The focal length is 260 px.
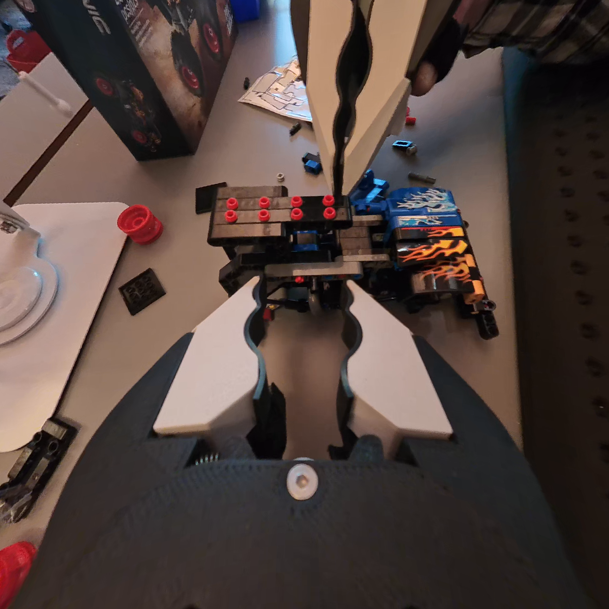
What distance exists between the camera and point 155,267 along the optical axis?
231 millimetres

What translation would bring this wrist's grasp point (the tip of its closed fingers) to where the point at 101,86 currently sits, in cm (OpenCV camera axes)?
(-17.8, -17.6, 7.3)

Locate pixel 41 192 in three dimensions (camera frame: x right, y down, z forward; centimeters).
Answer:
(-29.8, -12.7, 28.9)

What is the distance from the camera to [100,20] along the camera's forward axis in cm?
18.6

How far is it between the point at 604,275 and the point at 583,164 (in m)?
0.098

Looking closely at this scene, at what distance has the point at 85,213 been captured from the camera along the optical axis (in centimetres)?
26.3

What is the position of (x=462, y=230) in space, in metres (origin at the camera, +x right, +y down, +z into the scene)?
(0.086, -0.040, 0.139)

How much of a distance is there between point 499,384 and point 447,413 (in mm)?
133

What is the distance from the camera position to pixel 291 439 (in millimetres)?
165

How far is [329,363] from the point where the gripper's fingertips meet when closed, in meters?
0.066

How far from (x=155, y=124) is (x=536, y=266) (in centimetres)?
35.2

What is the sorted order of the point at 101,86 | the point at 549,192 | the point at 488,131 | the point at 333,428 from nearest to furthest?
1. the point at 333,428
2. the point at 549,192
3. the point at 101,86
4. the point at 488,131

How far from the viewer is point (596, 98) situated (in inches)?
8.68

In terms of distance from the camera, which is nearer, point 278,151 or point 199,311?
point 199,311

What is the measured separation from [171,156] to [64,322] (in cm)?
20.0

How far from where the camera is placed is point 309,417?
16.9cm

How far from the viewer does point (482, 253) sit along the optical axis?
0.199m

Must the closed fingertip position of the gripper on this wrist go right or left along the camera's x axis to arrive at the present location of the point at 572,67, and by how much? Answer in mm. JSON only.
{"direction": "right", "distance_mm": 250}

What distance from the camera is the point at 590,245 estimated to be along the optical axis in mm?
170

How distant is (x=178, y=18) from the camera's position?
24.5 cm

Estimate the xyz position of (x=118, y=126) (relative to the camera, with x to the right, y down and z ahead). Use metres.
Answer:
(-0.186, -0.178, 0.255)

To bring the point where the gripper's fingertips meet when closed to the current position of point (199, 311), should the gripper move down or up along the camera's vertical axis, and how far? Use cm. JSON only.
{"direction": "down", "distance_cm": 2.1}

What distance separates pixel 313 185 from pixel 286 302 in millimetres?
141

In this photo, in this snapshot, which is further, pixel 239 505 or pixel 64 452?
pixel 64 452

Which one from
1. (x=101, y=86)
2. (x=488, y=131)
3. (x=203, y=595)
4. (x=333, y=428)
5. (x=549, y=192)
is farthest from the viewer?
(x=488, y=131)

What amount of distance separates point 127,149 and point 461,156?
36.5 cm

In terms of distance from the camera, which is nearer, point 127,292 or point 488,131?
point 127,292
